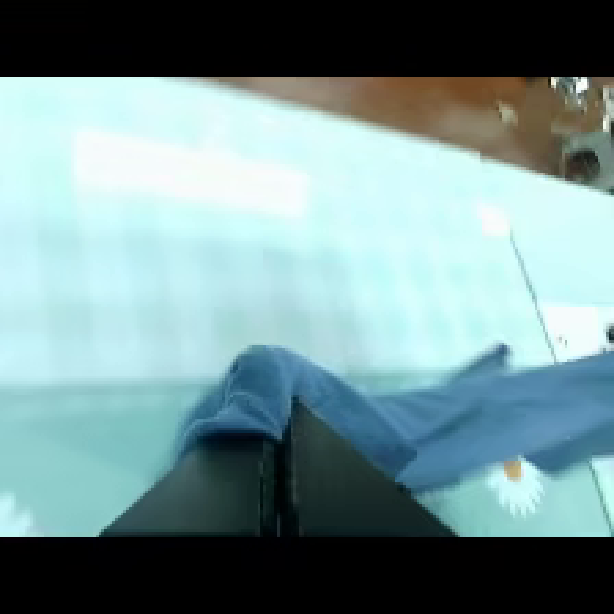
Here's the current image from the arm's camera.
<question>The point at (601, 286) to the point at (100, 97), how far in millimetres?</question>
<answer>893</answer>
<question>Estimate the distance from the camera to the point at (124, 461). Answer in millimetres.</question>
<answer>511</answer>
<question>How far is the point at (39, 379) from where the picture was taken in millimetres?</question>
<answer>500</answer>
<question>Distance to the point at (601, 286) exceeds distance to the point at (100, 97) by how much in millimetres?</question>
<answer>467</answer>
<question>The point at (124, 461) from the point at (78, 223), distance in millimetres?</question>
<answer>219</answer>
